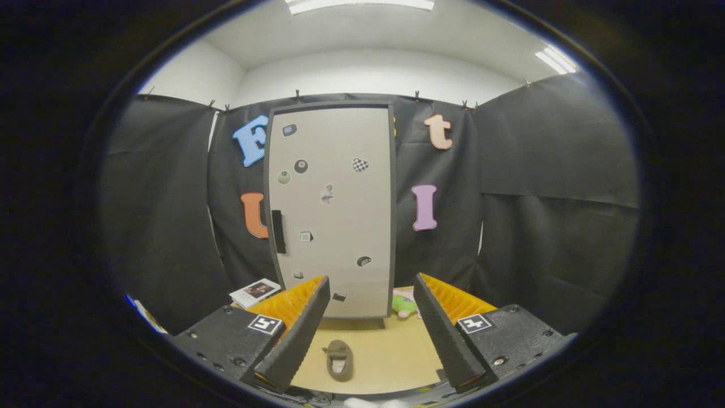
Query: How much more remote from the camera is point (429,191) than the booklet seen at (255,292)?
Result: 0.456 metres
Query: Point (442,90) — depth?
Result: 1.031 metres
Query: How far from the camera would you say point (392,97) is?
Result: 1.020 metres
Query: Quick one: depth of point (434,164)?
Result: 1.103 metres
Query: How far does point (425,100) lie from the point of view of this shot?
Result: 1.025 metres
